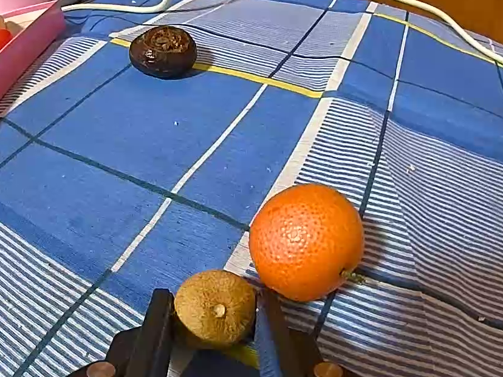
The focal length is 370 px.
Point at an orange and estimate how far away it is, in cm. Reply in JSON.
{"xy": [307, 233], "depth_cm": 10.5}
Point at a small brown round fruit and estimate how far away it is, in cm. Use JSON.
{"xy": [215, 302], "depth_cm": 10.7}
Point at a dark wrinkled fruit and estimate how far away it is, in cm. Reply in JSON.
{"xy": [165, 52], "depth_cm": 21.7}
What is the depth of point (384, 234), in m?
0.141
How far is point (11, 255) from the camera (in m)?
0.139
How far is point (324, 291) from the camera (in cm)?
10.8
